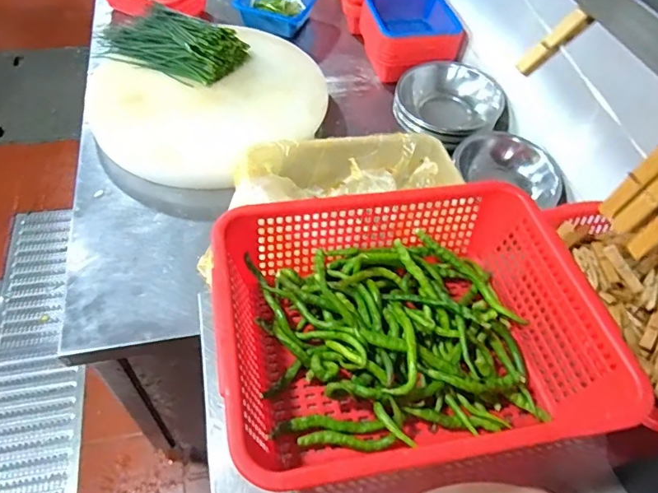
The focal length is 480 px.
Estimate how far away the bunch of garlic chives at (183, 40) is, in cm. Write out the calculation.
Edges: (109, 26), (238, 68)
Real span ≈ 28.4 cm
Span in pixels = √((238 − 109)² + (68 − 26)²) = 136 px
Depth = focal length × real span / span in pixels = 480 × 28.4 / 136 = 100.2 cm
